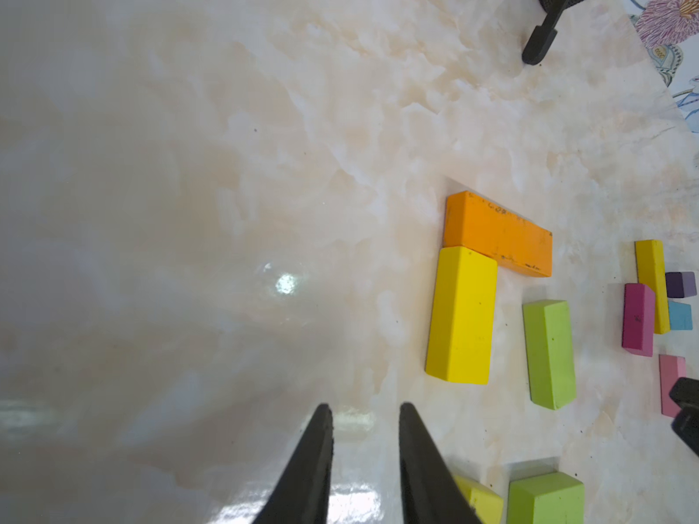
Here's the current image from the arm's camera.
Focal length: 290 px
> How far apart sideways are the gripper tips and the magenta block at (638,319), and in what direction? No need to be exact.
right 25 centimeters
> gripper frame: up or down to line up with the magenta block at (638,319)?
down
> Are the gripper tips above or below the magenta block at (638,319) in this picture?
below
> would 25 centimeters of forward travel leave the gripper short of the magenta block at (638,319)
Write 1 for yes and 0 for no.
0
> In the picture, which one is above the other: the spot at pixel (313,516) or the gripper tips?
the gripper tips
